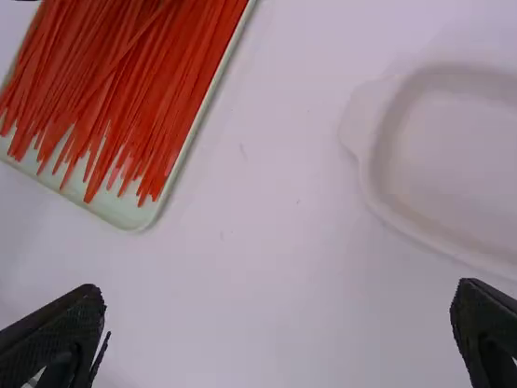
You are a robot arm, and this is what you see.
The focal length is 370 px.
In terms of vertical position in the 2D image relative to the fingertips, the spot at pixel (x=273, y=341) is further down.
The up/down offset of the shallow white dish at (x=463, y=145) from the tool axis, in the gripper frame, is 42 mm down.
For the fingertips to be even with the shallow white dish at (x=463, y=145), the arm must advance 209 mm.
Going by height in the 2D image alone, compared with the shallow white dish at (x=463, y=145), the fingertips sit lower.
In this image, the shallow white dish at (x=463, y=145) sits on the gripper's right.
